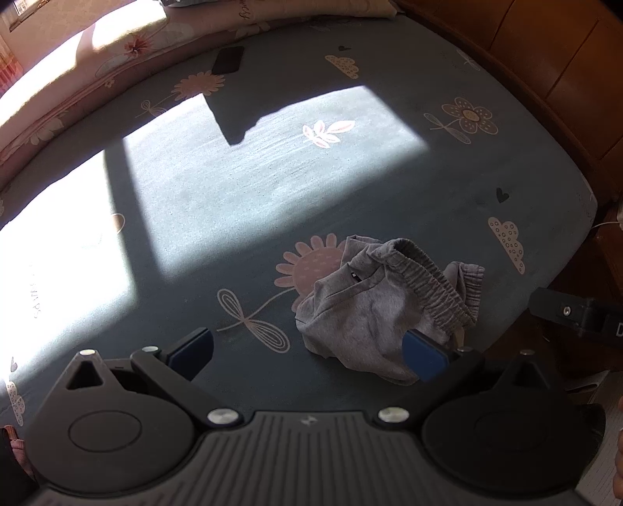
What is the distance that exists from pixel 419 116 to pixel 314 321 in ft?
1.739

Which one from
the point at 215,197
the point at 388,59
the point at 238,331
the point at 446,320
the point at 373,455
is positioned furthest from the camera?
the point at 388,59

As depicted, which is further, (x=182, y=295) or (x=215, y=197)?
(x=215, y=197)

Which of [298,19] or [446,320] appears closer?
[446,320]

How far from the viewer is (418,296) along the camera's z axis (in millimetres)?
352

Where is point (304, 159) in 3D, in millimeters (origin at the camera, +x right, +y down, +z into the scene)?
(-7, -194, 534)

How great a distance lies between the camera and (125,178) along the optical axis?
525 millimetres

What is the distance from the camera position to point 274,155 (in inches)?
21.22

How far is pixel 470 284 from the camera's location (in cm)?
42.3

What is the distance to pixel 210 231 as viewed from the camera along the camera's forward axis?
0.482 meters

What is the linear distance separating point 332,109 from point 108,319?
0.621 meters

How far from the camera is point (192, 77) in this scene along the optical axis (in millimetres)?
641

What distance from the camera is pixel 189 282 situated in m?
0.451

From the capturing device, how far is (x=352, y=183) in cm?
51.7

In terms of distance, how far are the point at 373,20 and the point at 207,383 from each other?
1.198m

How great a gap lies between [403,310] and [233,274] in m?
0.264

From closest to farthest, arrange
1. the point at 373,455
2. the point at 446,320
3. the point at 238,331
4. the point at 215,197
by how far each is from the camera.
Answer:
the point at 373,455 < the point at 446,320 < the point at 238,331 < the point at 215,197

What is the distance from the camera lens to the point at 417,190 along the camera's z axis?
516mm

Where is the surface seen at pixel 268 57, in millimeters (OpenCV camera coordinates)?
(-110, -572, 668)

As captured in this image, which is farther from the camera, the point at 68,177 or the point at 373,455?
the point at 68,177

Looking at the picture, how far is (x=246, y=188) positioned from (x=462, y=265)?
1.300 feet

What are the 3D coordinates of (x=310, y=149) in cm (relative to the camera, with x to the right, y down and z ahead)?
(0.4, -21.9, 54.3)

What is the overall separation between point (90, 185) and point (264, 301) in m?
0.503
